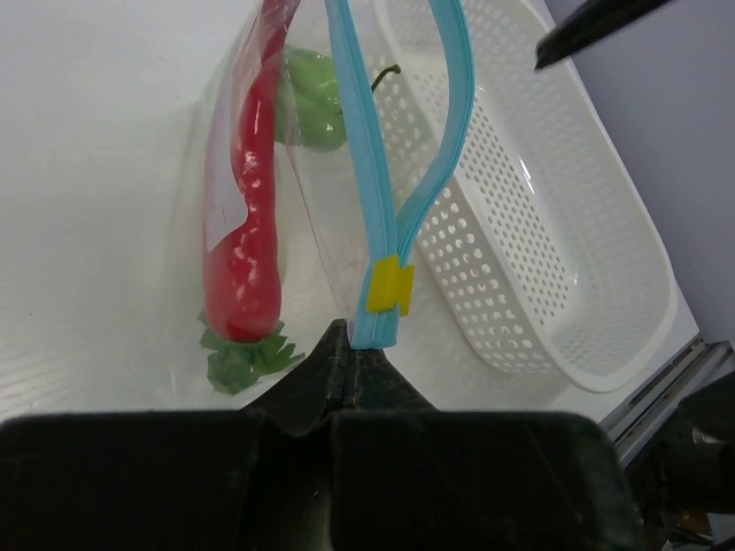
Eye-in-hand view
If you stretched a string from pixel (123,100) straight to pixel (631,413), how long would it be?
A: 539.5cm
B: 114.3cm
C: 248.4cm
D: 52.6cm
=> D
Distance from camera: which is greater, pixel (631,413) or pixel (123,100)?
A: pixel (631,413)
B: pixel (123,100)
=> A
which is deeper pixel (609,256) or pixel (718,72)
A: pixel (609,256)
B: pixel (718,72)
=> B
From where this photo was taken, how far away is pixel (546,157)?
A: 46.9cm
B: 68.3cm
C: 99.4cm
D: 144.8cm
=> A
